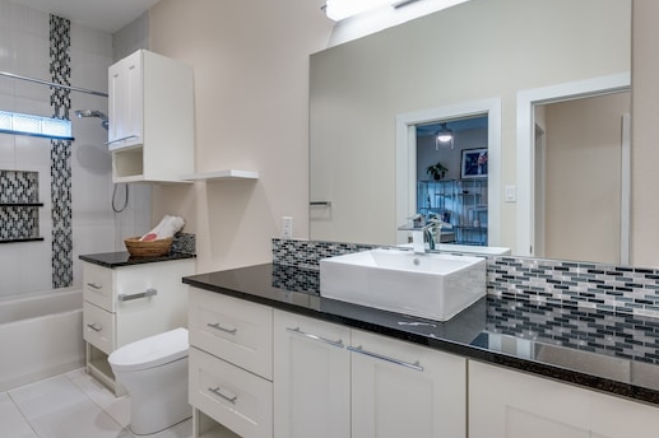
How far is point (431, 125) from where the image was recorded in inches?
62.4

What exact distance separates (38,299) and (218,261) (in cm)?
167

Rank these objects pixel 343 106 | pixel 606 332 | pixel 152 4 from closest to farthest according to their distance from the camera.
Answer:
pixel 606 332 < pixel 343 106 < pixel 152 4

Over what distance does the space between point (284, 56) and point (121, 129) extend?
4.33 feet

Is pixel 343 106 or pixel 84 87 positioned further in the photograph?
pixel 84 87

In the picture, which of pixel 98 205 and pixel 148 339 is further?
pixel 98 205

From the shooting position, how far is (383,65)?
173 cm

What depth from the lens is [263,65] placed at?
2.25 metres

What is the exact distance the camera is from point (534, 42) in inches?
51.4

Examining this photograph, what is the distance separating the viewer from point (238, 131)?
7.95 ft

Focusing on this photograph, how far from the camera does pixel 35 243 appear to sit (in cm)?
322

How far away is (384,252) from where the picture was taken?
1.63 m

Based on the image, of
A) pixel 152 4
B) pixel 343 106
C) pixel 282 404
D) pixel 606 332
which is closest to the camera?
pixel 606 332

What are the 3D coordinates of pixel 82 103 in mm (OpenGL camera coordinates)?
(-2234, 1046, -3501)

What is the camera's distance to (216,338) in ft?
5.26

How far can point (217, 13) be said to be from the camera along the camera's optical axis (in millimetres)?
2533

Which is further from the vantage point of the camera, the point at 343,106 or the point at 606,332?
the point at 343,106

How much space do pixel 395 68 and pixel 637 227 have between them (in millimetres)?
1121

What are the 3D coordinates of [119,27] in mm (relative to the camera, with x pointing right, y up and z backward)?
(-1909, 1748, -3498)

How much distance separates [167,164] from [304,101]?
1153mm

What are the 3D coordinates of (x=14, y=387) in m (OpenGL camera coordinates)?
(-2.00, -1.07, -2.49)

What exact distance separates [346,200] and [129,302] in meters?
1.53

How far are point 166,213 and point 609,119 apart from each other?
2.90 metres
